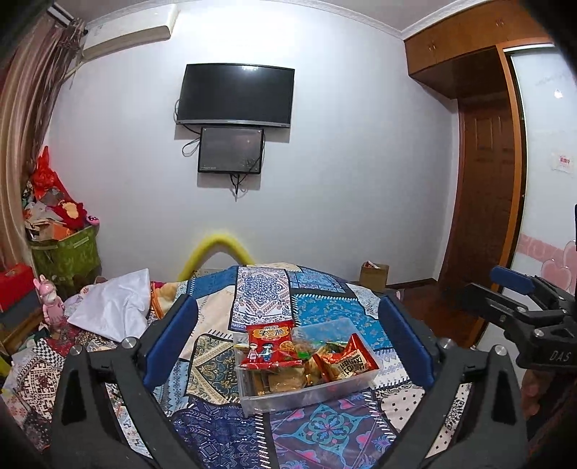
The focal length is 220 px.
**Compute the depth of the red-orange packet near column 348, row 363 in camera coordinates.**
Approximately 31.2 centimetres

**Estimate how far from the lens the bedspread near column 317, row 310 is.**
Approximately 60.6 centimetres

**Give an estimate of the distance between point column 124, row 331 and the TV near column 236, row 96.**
Approximately 135.7 centimetres

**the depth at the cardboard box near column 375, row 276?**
Approximately 143.9 centimetres

